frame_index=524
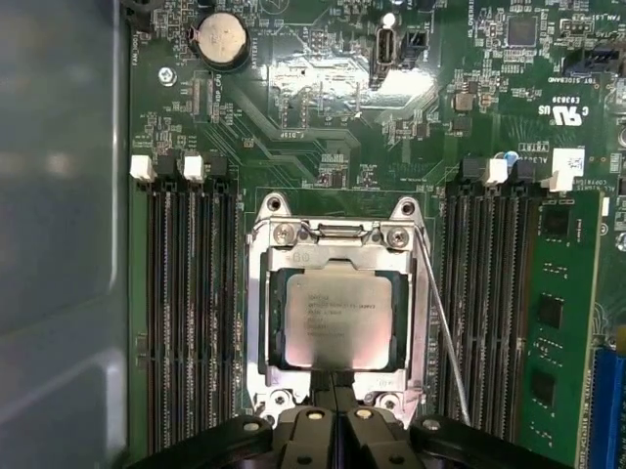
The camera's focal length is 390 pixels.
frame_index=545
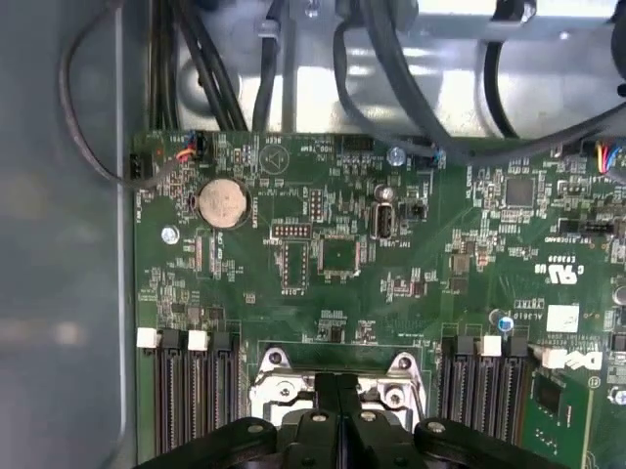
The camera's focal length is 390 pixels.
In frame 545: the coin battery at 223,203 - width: 2.0 centimetres
